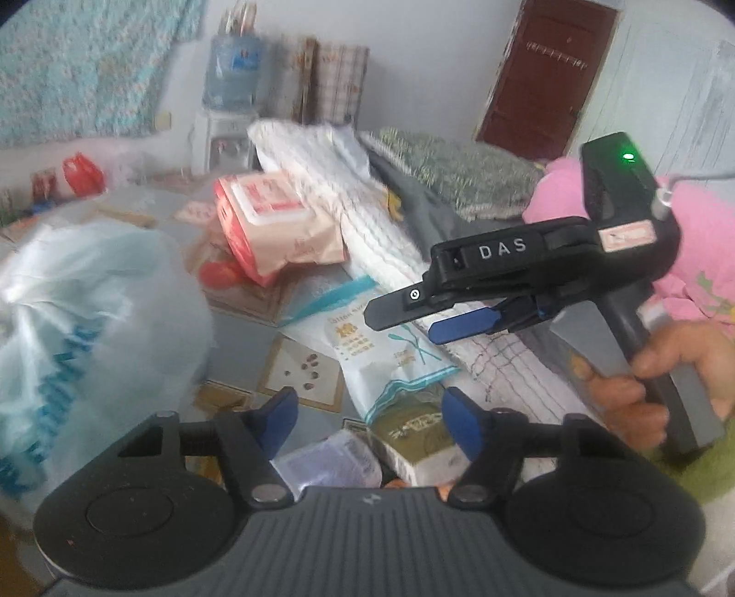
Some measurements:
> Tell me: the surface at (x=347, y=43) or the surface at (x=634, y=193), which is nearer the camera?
the surface at (x=634, y=193)
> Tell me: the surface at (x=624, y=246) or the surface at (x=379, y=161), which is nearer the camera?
the surface at (x=624, y=246)
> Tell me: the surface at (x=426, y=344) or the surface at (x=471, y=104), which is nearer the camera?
the surface at (x=426, y=344)
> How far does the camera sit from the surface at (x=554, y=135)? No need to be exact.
1996 mm
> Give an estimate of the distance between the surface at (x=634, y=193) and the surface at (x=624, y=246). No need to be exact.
36 mm
